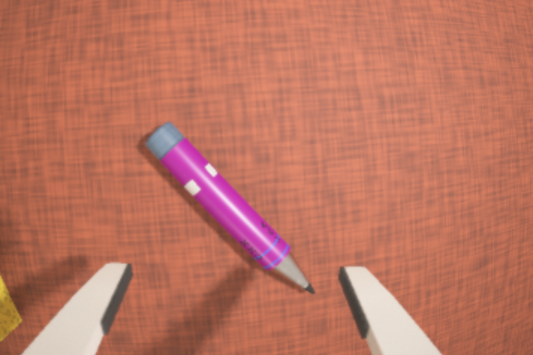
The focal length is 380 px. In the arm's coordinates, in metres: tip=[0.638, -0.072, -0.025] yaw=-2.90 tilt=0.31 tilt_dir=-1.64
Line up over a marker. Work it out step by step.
Marker: at (225, 204)
Spot straight below the gripper: (224, 237)
Gap right in the picture ≈ -0.002 m
Gap up in the picture ≈ 0.019 m
Picture right, in the arm's axes = (cos(yaw), sin(yaw)) = (cos(-2.90), sin(-2.90)) = (-0.971, -0.239)
Picture up, in the arm's axes = (-sin(yaw), cos(yaw)) = (0.239, -0.971)
Move = gap right * picture right + gap up * picture up = -0.002 * (-0.971, -0.239) + 0.019 * (0.239, -0.971) = (0.006, -0.018) m
Target = tip + move = (0.638, -0.072) + (0.006, -0.018) = (0.644, -0.090) m
Length of the move = sqrt(0.006^2 + (-0.018)^2) = 0.019 m
Lined up before the move (within 0.02 m)? 0.019 < 0.02, so yes
